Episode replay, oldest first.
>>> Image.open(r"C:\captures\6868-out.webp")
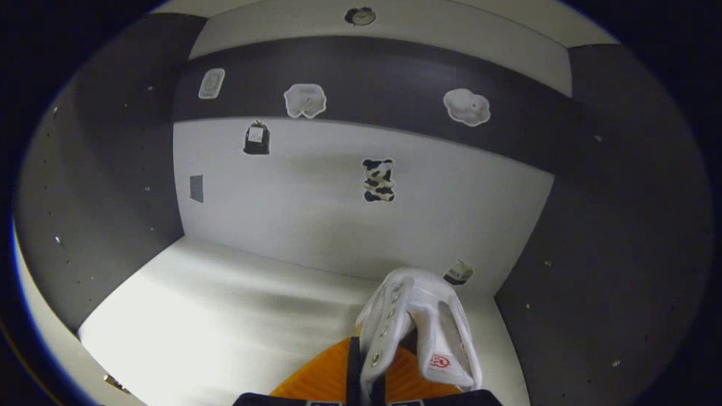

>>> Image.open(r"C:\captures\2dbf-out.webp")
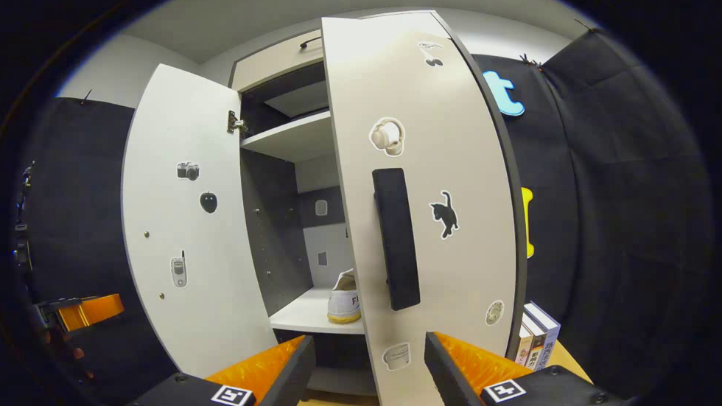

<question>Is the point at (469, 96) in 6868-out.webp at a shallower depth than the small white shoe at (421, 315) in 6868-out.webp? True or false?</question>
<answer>false</answer>
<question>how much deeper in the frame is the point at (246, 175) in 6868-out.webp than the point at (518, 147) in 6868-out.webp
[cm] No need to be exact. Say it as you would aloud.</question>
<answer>five centimetres</answer>
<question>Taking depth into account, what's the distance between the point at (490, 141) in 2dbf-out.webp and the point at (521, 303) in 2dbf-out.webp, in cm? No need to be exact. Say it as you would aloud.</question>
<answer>thirty-one centimetres</answer>
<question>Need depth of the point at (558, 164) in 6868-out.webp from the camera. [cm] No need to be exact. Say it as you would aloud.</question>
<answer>twenty centimetres</answer>
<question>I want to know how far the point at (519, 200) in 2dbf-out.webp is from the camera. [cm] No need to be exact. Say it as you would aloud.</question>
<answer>thirty-one centimetres</answer>
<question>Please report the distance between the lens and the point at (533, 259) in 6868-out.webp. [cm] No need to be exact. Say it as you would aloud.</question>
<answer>twenty-two centimetres</answer>
